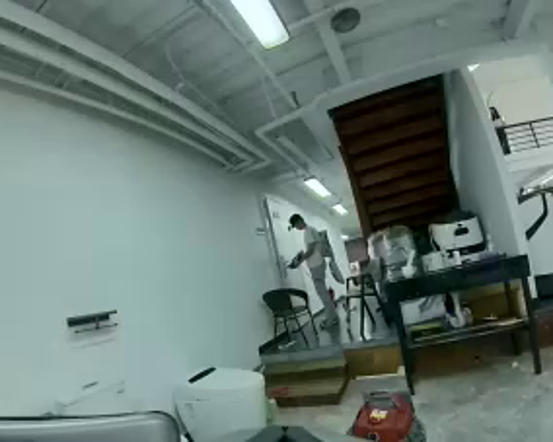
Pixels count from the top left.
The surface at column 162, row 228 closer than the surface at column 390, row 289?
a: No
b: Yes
a: No
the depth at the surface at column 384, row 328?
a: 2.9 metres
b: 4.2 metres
a: 2.9 metres
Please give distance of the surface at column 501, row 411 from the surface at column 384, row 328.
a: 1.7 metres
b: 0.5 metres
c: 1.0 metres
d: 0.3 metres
a: 1.7 metres
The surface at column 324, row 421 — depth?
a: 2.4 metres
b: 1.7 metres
b: 1.7 metres
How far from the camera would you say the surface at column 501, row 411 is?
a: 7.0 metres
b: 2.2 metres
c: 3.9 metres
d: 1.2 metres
d: 1.2 metres
